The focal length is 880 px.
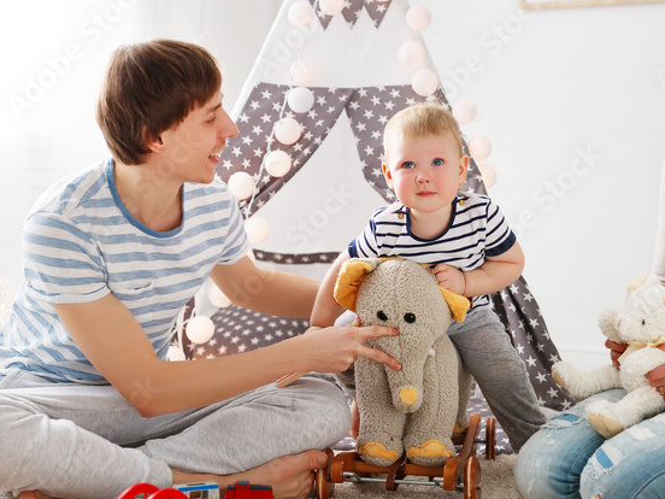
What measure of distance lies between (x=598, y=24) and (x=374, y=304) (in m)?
1.90

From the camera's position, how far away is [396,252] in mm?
1684

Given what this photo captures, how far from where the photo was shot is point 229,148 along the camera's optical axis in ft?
7.56

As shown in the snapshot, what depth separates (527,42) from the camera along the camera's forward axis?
3134 millimetres

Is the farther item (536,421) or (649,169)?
(649,169)

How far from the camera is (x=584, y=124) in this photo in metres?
3.05

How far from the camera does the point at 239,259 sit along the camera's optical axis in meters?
1.84

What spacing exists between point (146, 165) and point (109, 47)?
1.27 metres

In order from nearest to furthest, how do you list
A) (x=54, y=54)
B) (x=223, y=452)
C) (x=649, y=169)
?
(x=223, y=452) → (x=54, y=54) → (x=649, y=169)

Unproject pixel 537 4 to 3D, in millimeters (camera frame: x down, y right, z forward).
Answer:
(-882, 739, 3084)

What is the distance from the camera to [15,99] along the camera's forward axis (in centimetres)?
240

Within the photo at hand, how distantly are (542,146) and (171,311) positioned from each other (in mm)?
1860

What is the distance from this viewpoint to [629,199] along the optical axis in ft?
9.83

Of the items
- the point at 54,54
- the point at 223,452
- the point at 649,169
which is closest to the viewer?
the point at 223,452

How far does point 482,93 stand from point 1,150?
1.68 metres

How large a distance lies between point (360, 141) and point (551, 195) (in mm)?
1083

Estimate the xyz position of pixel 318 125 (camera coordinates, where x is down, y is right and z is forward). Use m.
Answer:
(-0.32, -0.04, 2.29)

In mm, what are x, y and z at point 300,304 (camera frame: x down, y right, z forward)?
(117, -67, 1898)

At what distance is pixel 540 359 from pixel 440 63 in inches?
55.7

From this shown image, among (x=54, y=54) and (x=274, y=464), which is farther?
(x=54, y=54)

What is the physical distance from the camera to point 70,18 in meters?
2.55

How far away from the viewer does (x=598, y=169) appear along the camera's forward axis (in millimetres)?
3040

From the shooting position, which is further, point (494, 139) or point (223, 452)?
point (494, 139)
